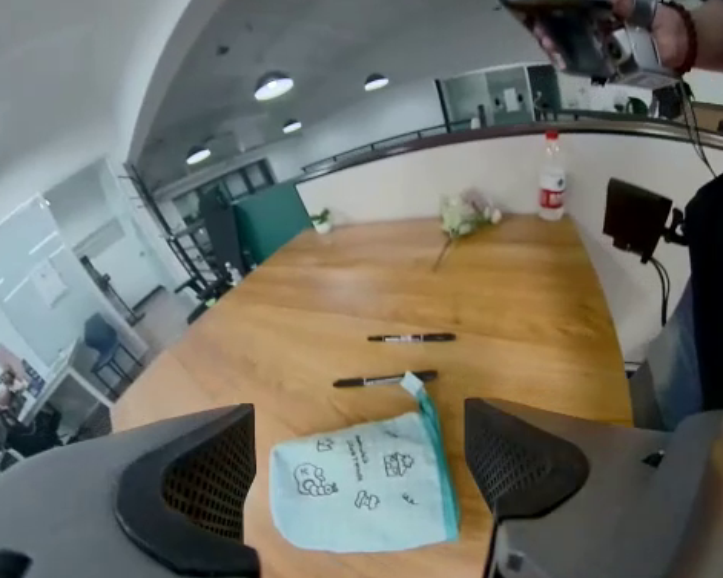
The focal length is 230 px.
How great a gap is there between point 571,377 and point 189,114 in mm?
6310

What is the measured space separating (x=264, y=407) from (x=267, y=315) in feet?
0.90

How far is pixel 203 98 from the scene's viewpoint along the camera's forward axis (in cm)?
330.7

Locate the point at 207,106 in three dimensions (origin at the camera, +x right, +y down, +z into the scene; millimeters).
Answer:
(-3194, -3819, 3605)

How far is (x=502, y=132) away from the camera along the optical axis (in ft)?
1.65

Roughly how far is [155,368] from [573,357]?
96.4cm

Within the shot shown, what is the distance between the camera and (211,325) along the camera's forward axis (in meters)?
0.63

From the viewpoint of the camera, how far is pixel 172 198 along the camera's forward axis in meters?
4.96

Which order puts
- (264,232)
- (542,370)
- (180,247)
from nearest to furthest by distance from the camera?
(542,370)
(264,232)
(180,247)

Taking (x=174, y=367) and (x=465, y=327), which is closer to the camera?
(x=465, y=327)

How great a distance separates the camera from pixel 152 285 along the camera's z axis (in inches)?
175.62

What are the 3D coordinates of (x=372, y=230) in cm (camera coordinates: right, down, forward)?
(3.8, -20.8, 81.1)

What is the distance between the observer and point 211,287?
4.170 feet

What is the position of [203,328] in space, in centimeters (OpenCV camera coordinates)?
(-48.8, 12.2, 63.4)

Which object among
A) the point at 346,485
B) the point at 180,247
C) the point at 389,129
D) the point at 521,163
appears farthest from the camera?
the point at 389,129

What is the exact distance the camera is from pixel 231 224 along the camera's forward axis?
4.580ft

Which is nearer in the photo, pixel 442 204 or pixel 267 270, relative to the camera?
pixel 442 204

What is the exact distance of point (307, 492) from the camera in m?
0.19

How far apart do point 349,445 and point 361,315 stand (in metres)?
0.27

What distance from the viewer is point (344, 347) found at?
1.341 feet

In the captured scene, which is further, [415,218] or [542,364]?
[415,218]

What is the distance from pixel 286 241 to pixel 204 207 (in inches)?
30.86

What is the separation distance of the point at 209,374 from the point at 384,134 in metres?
7.57
